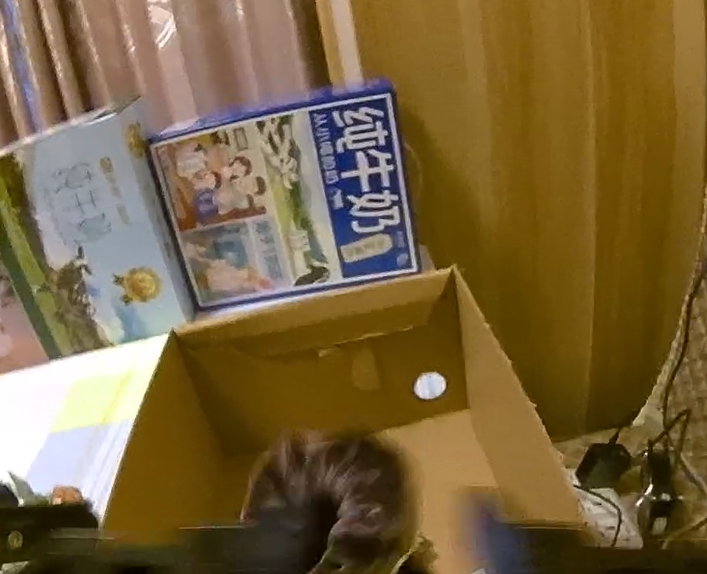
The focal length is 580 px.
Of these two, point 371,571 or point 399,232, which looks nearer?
point 371,571

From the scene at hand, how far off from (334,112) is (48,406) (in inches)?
17.63

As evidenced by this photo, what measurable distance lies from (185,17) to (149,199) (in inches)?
36.91

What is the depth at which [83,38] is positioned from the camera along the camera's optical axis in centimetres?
130.5

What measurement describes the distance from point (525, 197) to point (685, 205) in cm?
27.2

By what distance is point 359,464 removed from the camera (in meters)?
0.13

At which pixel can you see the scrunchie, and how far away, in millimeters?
(338, 483), 126 millimeters

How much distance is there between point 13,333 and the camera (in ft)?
2.11

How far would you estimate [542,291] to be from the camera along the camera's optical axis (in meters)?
0.82

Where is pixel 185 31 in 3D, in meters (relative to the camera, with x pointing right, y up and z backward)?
(-0.421, 0.650, -1.321)

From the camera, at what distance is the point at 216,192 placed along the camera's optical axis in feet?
2.08

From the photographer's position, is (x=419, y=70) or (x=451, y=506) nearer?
(x=451, y=506)

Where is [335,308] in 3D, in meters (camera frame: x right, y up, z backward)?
(-0.012, -0.015, -0.402)

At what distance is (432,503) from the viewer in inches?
14.82

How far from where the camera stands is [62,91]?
1340 mm

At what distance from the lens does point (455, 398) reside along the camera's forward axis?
0.45m

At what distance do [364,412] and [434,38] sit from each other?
0.46 m

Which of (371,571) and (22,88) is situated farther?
(22,88)
